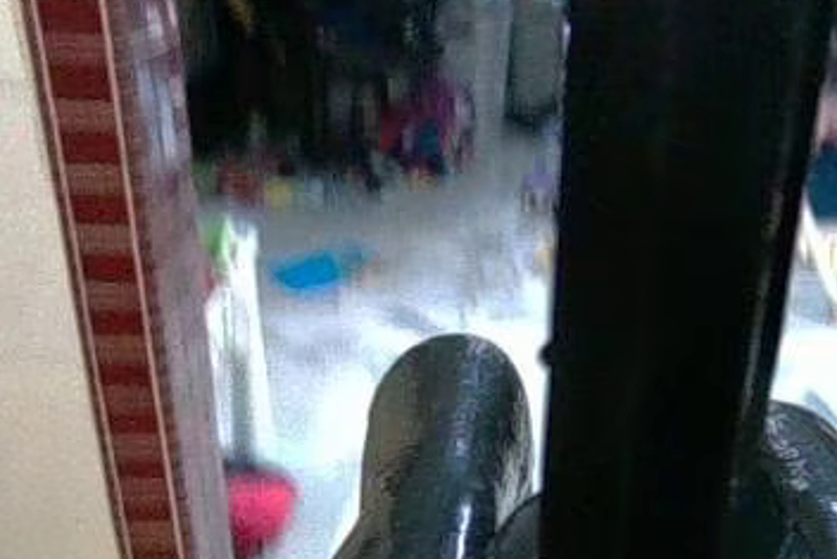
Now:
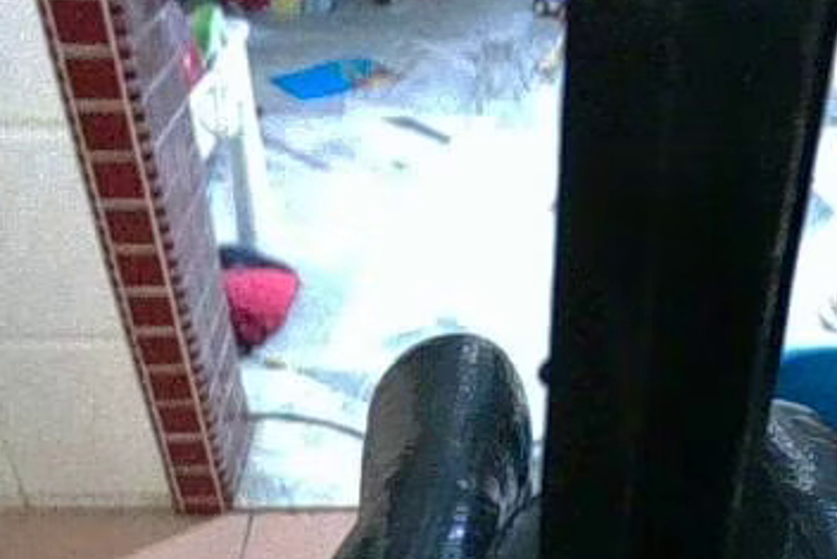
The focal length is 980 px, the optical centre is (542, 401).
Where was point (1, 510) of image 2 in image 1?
out of view
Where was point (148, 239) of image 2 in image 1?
[158, 480]
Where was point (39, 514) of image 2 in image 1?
out of view
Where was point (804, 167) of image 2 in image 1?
on the gripper
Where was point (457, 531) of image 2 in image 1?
on the gripper
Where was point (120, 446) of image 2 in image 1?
out of view
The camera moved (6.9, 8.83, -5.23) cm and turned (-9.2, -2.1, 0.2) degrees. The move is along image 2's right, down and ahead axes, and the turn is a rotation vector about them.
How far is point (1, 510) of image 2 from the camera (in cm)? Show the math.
In image 1: out of view, so can't triangulate
Depth ~ 115.2 cm
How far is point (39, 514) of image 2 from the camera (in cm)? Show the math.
In image 1: out of view, so can't triangulate
Depth ~ 115.3 cm
